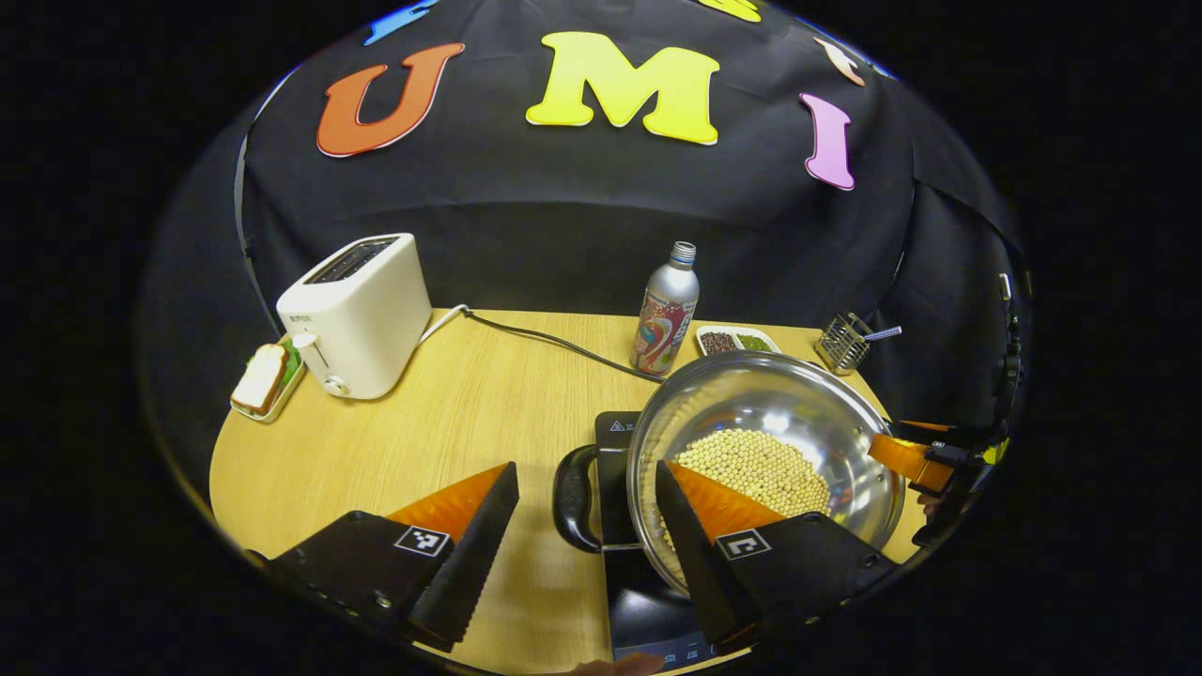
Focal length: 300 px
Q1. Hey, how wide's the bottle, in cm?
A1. 6.2

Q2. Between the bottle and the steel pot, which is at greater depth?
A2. bottle

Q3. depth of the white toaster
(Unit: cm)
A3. 22.7

